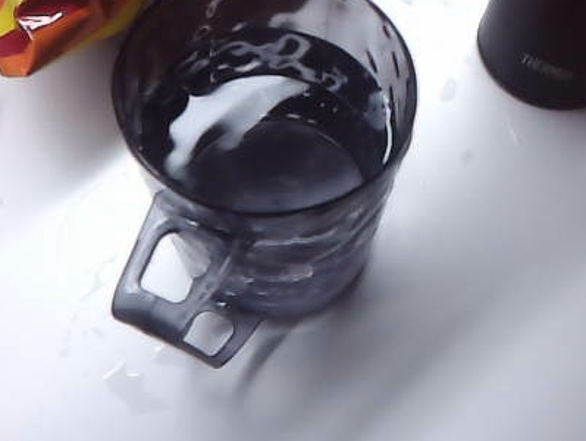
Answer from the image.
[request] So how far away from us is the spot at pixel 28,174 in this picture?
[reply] roughly 10.4 inches
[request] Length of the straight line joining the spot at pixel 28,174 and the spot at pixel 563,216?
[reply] roughly 8.2 inches
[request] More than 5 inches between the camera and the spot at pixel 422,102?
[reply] yes
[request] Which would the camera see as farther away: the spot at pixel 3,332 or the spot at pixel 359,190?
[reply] the spot at pixel 3,332
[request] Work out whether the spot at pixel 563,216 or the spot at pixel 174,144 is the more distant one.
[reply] the spot at pixel 563,216
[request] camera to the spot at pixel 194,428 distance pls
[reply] roughly 9.0 inches
